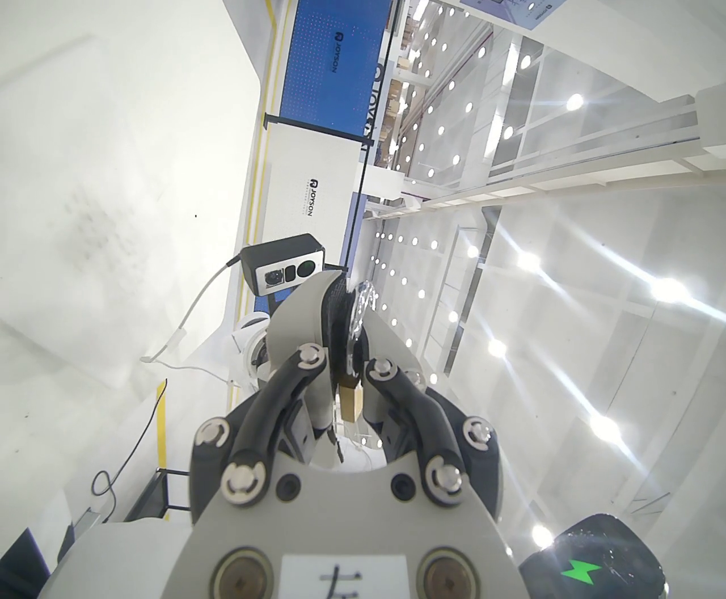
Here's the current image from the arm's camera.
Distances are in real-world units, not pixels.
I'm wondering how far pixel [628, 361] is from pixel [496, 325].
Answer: Going straight from pixel [496, 325] to pixel [628, 361] covers 5.5 feet.
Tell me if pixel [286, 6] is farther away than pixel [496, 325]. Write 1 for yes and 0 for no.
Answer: 0
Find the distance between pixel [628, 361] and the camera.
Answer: The distance from the camera to pixel [628, 361] comes out to 10.5 feet.
